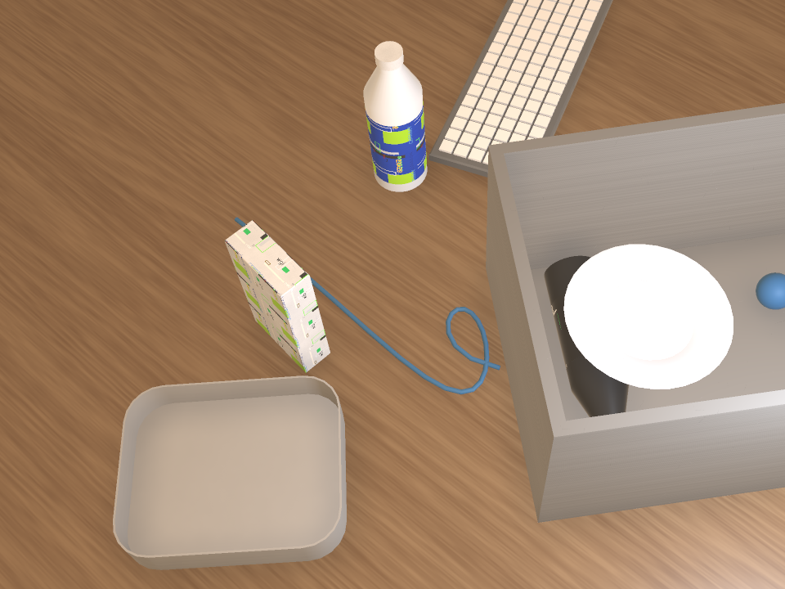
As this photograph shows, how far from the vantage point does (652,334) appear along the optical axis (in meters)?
0.998

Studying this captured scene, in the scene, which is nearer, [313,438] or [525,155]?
[525,155]

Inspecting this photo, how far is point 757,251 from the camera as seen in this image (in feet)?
3.641

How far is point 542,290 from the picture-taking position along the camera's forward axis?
110.4cm

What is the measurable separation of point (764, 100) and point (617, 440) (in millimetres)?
615

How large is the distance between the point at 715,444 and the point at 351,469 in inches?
14.38

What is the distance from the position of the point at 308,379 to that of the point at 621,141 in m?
0.394

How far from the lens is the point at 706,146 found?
3.156 feet

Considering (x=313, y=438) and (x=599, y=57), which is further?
(x=599, y=57)

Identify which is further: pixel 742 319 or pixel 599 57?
pixel 599 57

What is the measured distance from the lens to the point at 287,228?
3.851 ft

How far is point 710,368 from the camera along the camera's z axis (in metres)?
0.967

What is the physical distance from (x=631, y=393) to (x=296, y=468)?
0.357 metres

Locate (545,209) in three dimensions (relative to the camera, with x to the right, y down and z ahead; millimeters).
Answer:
(158, -87, 1020)

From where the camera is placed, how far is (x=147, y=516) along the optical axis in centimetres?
100.1

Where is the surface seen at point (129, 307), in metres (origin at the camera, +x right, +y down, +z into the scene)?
(-0.302, 0.015, 1.133)

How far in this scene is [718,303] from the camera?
3.301 ft
